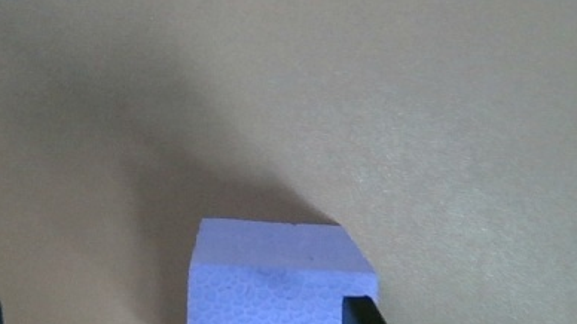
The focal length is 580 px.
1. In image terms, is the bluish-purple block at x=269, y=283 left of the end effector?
no
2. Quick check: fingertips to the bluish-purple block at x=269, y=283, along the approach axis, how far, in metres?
0.014 metres.
